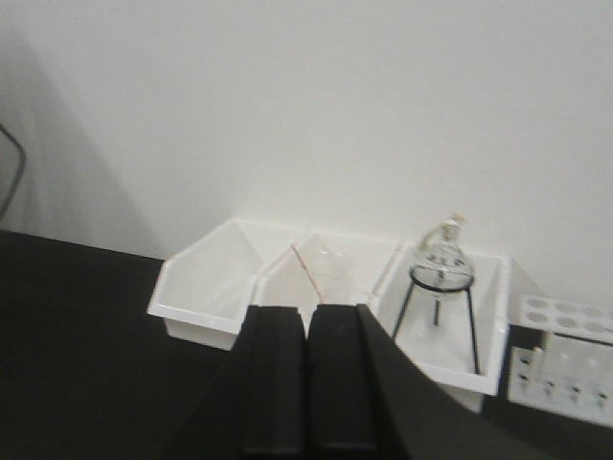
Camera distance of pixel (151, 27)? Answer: ~78.3 cm
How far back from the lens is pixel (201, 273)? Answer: ~76.0 cm
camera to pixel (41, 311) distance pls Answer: ~81.1 cm
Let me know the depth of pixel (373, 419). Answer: ~7.6 cm
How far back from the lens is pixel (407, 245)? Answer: ~74.1 cm
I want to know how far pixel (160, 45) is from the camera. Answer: ~79.0 cm
